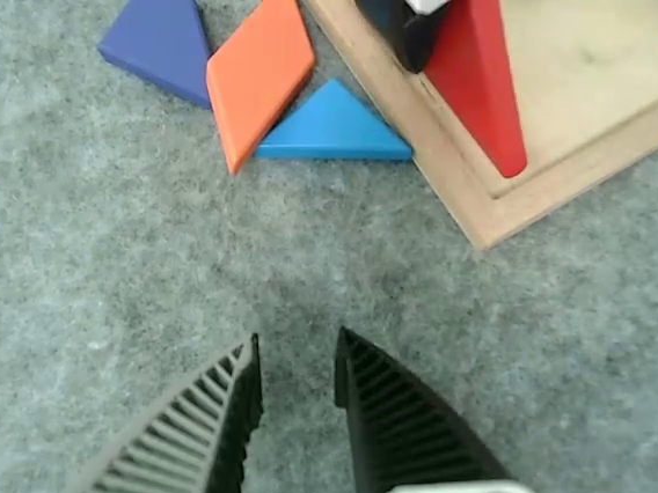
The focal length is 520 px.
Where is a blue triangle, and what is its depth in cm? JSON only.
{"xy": [330, 129], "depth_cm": 15.5}
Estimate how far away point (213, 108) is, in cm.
15.6
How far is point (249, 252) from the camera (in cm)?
15.7
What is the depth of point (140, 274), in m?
0.16
